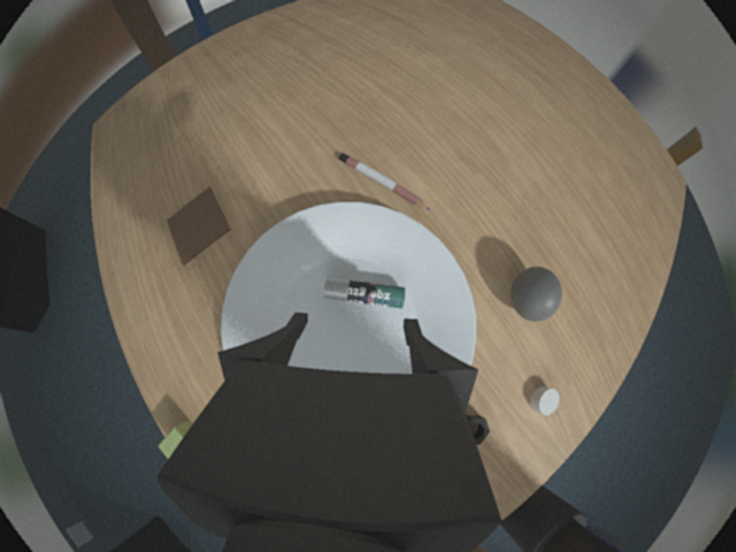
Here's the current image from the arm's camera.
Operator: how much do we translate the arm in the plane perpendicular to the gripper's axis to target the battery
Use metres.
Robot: right by 0.005 metres, up by 0.007 metres
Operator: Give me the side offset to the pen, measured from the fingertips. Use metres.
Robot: right by 0.021 metres
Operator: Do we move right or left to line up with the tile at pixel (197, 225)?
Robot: left
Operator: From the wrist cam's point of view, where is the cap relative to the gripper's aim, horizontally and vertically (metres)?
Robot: right by 0.178 metres, down by 0.091 metres
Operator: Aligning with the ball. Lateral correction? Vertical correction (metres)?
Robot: right by 0.148 metres, up by 0.011 metres
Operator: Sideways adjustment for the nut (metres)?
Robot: right by 0.112 metres
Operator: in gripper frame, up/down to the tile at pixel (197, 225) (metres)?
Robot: up by 0.063 metres
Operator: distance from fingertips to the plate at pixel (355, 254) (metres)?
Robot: 0.075 metres
